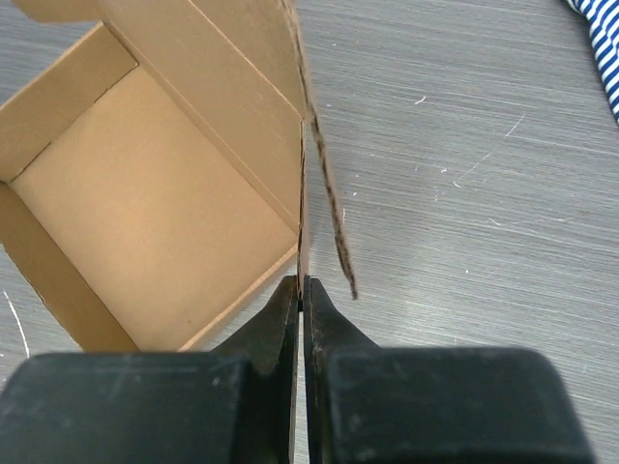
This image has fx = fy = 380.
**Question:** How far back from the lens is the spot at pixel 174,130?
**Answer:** approx. 14.5 inches

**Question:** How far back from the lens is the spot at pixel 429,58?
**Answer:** approx. 14.6 inches

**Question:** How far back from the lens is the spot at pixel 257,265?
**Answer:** approx. 13.8 inches

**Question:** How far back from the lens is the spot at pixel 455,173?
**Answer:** approx. 14.0 inches

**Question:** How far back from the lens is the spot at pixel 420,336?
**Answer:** approx. 13.5 inches

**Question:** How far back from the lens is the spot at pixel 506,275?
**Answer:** approx. 13.6 inches

